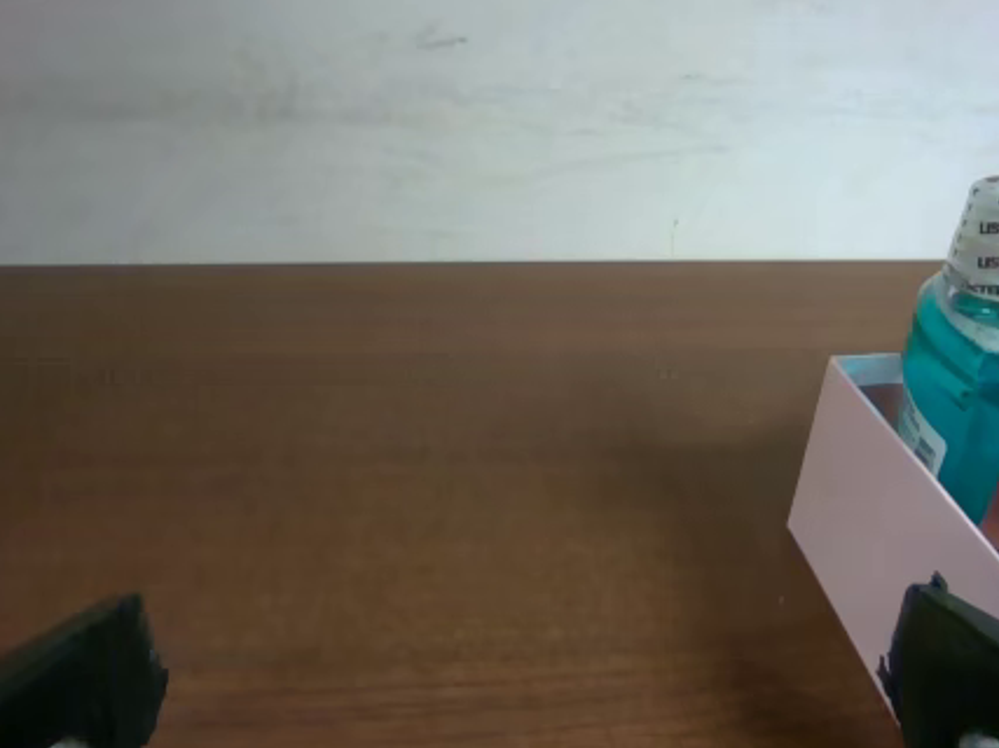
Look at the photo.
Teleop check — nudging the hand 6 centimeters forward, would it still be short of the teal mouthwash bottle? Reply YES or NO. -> YES
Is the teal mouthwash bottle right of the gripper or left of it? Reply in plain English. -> Aligning the TCP with the teal mouthwash bottle requires a shift to the right.
